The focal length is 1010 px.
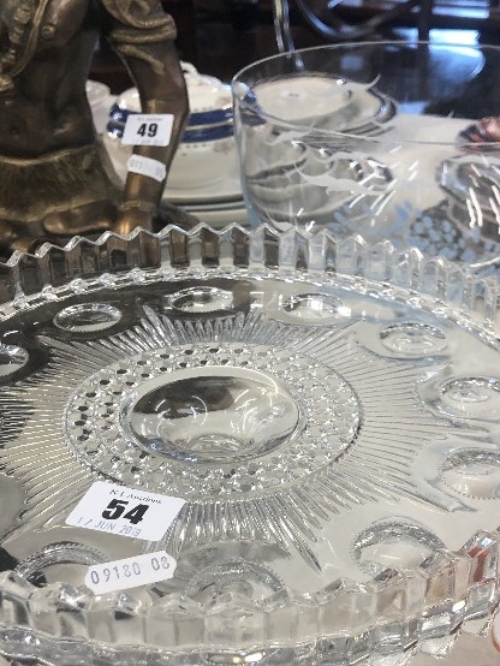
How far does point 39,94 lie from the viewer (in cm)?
60

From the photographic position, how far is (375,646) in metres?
0.26

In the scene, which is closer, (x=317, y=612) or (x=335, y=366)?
(x=317, y=612)

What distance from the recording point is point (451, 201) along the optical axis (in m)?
0.60

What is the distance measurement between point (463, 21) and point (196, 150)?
5.49 feet

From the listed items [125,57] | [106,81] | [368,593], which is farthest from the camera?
[106,81]

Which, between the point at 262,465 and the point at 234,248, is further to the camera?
the point at 234,248

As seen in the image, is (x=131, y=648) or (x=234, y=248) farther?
(x=234, y=248)

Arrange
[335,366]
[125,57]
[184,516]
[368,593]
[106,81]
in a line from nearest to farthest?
[368,593]
[184,516]
[335,366]
[125,57]
[106,81]

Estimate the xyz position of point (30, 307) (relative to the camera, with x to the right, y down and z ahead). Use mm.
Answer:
(-100, -11, 461)

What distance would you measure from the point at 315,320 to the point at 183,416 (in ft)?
0.33

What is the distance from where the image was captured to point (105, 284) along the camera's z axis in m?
0.48

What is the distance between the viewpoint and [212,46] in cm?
248

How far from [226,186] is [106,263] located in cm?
28

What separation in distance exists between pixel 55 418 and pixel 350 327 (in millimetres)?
141

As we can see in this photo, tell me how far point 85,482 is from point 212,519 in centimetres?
5

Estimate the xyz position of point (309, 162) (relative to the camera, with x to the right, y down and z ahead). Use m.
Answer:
(0.03, -0.09, 0.57)

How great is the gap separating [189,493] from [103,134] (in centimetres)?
50

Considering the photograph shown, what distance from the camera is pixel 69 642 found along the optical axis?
261 mm

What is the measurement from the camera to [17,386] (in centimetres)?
40

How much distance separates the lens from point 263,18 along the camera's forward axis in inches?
102

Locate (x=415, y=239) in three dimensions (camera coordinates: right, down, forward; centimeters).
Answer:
(10, -5, 60)

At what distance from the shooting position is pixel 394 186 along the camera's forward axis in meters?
0.59
